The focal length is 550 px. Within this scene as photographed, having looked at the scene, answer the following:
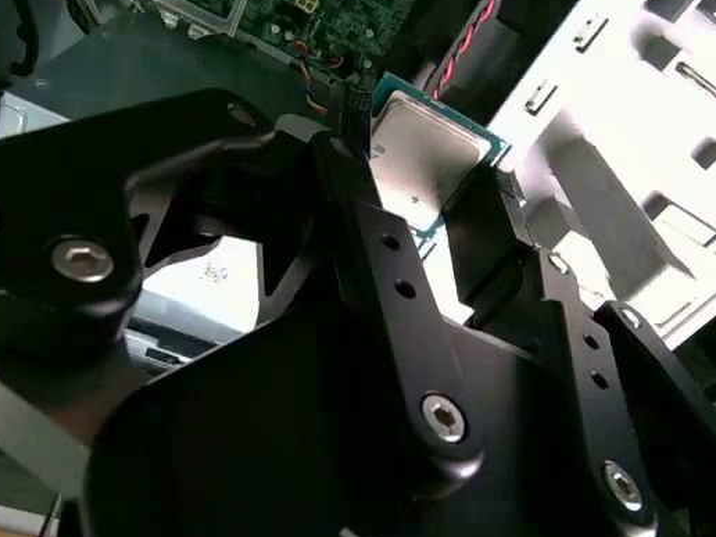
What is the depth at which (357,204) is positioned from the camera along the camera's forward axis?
0.315ft

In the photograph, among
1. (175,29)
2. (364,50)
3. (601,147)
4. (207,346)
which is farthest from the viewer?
(601,147)

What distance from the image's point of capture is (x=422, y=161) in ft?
0.50

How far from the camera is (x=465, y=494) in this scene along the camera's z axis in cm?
6.9

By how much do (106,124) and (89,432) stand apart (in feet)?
0.16

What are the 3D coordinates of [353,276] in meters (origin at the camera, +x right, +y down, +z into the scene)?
(-0.001, 0.001, 0.085)

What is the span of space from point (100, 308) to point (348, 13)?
274 mm

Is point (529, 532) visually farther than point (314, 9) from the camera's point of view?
No

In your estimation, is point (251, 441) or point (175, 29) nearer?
point (251, 441)

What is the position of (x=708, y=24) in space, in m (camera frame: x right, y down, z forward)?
(0.202, -0.141, 0.302)

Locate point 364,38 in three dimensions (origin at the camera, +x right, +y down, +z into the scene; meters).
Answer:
(0.004, -0.129, 0.304)

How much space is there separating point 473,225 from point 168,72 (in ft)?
0.55

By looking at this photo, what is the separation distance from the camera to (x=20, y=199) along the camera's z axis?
0.226 feet

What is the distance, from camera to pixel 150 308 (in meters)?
0.24

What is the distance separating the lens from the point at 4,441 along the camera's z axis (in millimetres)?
66

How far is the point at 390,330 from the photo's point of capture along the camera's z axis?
0.245 feet

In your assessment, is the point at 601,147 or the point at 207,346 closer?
the point at 207,346

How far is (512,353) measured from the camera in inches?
3.79

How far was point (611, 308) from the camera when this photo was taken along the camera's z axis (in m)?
0.12

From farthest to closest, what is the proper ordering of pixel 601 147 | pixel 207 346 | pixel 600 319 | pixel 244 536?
pixel 601 147 > pixel 207 346 > pixel 600 319 > pixel 244 536

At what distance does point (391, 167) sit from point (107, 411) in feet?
0.35

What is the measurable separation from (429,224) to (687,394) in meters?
0.08

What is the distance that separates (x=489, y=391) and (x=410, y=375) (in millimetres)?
21
